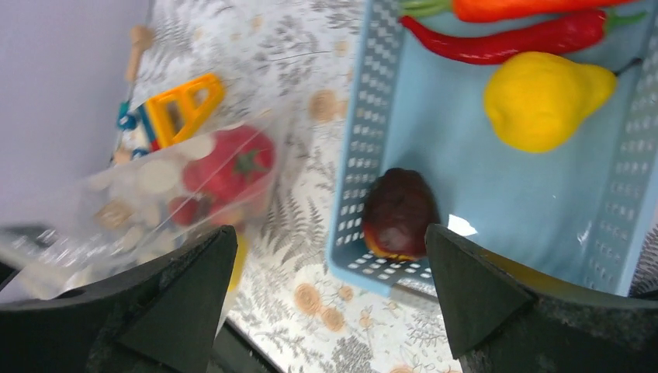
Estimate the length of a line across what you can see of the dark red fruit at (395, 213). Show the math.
True span ≈ 6.7 cm
Edges: (363, 209), (439, 219)
Apparent span = √((439 - 363)² + (219 - 209)²) = 77 px
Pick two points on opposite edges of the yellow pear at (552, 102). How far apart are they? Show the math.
True span ≈ 7.0 cm
Edges: (510, 58), (577, 128)
Apparent span = √((577 - 510)² + (128 - 58)²) = 97 px
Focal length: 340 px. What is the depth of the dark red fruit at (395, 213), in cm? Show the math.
Depth = focal length · true span / apparent span = 340 · 6.7 / 77 = 29.6 cm
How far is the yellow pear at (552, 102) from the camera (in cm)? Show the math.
Depth = focal length · true span / apparent span = 340 · 7.0 / 97 = 24.5 cm
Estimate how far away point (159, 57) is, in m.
0.55
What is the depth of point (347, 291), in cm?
39.5
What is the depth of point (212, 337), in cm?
12.1
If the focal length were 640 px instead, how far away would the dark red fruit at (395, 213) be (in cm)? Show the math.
Depth = focal length · true span / apparent span = 640 · 6.7 / 77 = 55.7 cm
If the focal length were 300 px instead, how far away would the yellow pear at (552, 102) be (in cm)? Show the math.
Depth = focal length · true span / apparent span = 300 · 7.0 / 97 = 21.6 cm
